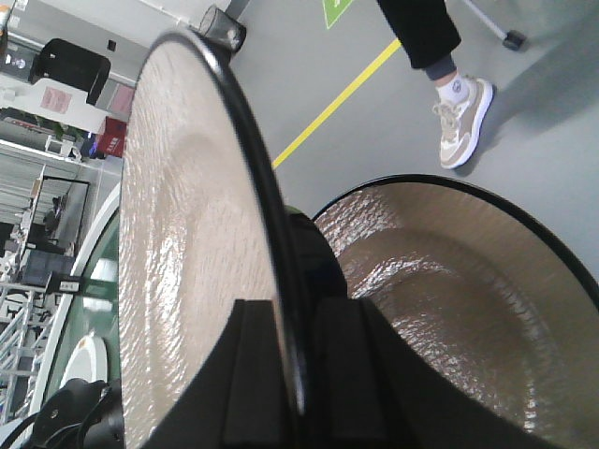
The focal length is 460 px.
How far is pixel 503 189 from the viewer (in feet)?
4.202

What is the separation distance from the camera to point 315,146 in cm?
210.2

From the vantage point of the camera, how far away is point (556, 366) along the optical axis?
21.8cm

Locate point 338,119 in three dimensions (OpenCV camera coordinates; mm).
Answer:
(167, -398, 2014)

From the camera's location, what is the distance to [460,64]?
151.6 centimetres

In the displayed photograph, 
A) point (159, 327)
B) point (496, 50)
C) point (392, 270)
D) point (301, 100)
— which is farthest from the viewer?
point (301, 100)

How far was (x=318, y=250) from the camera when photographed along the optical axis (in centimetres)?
13.6

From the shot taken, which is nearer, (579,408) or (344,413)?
(344,413)

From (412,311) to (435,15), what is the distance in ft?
3.844

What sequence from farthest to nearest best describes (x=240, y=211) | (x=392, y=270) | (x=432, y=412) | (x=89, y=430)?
(x=89, y=430), (x=392, y=270), (x=240, y=211), (x=432, y=412)

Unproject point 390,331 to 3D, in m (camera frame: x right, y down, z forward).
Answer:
(0.019, 0.025, 0.096)

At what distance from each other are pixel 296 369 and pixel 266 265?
6.4 cm

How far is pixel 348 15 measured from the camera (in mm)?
2203

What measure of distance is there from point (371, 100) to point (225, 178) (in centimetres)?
176.6

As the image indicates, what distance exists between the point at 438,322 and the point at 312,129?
196.7 cm

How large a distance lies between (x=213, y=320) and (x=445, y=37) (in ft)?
4.262

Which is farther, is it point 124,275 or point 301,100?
point 301,100

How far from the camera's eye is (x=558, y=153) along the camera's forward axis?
1.174m

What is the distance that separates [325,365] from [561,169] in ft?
4.149

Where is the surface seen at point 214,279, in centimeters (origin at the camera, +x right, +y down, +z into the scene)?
(-3.6, 2.9, 19.8)

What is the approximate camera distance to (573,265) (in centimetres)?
21.2

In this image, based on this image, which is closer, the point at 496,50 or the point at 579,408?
the point at 579,408

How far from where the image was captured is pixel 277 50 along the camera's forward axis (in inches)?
108.96
